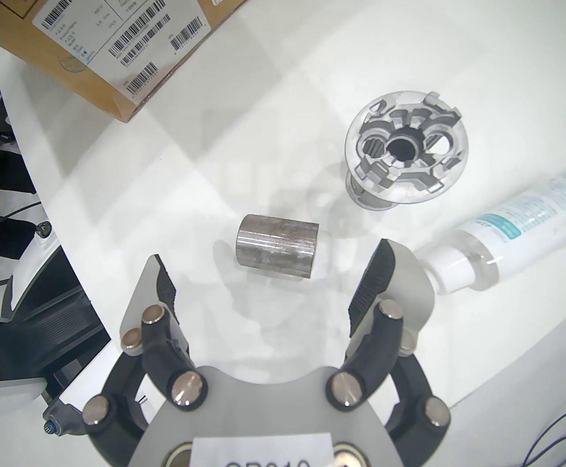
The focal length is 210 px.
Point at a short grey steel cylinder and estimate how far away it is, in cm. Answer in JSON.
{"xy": [268, 243], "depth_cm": 13.2}
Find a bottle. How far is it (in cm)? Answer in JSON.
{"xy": [496, 245], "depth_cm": 10.7}
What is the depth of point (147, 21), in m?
0.147
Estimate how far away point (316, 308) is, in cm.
16.4
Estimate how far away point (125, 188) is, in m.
0.207
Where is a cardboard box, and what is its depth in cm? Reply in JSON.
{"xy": [115, 52], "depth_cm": 14.9}
